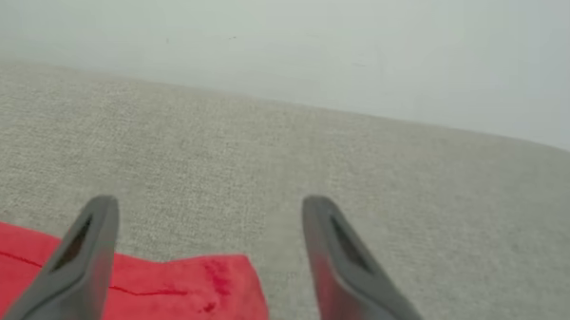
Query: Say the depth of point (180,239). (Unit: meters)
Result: About 0.204 m.
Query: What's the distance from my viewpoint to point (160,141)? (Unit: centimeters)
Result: Around 26.8 cm.
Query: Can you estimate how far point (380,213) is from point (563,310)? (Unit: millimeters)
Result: Roughly 90 mm.
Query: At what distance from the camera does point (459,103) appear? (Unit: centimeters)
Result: It's about 53.8 cm away.
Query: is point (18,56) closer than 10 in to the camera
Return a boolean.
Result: False
